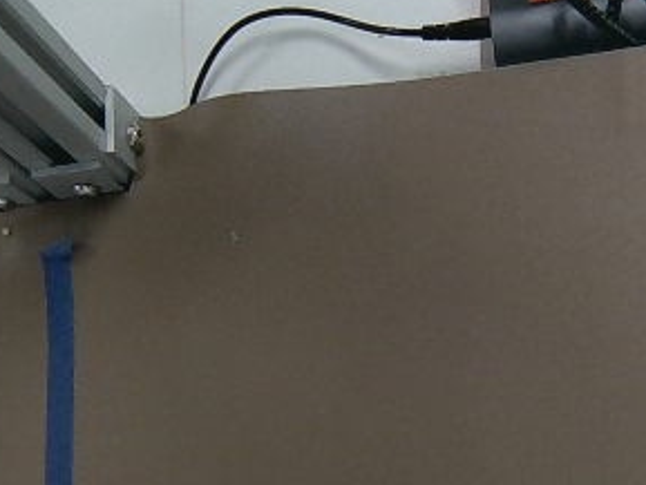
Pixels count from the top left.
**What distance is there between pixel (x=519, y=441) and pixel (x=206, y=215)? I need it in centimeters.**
That's roughly 14.2cm.

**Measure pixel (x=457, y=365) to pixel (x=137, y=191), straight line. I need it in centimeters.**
Straight line: 13.7cm.

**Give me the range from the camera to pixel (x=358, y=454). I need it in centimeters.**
Pixel (x=358, y=454) sits about 34.7cm away.

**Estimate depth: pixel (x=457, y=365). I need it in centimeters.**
Close to 34.9cm.

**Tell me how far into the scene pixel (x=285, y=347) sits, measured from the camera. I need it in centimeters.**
I'd estimate 36.6cm.

